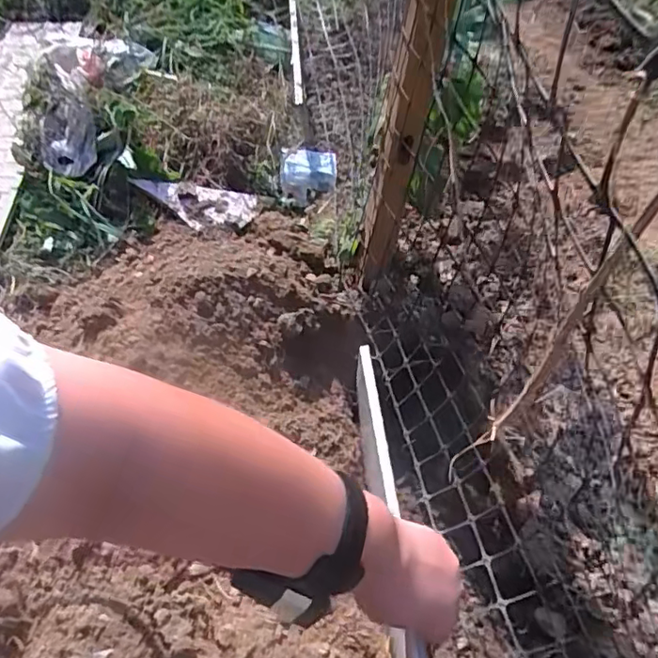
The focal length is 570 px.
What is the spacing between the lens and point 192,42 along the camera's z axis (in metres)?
0.938

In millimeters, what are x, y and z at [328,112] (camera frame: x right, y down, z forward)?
(-1, -327, 865)

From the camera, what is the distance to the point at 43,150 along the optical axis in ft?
2.536

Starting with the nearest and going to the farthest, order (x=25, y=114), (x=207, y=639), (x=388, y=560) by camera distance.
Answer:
(x=388, y=560) → (x=207, y=639) → (x=25, y=114)

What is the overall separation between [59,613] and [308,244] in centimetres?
45.6

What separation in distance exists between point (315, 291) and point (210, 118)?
13.27 inches

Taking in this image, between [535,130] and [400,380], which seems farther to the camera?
[535,130]

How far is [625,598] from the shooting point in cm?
46.3

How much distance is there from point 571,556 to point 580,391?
16.6cm

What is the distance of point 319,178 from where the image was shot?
31.49 inches

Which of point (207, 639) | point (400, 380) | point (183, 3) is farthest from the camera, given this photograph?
point (183, 3)

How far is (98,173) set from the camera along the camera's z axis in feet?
2.525

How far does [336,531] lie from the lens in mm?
333

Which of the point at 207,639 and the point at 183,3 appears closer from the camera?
the point at 207,639

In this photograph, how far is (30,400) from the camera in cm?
22.3

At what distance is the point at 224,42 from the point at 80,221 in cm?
41.7

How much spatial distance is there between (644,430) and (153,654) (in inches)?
18.77

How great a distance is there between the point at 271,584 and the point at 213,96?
2.383 feet

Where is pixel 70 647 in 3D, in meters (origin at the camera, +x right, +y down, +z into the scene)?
(-0.202, 0.249, 0.448)

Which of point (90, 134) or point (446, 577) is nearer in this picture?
point (446, 577)

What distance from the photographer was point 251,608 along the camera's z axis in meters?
0.458

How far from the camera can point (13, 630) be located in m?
0.468

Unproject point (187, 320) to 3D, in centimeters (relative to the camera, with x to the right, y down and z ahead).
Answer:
(-14.1, -0.9, 57.1)
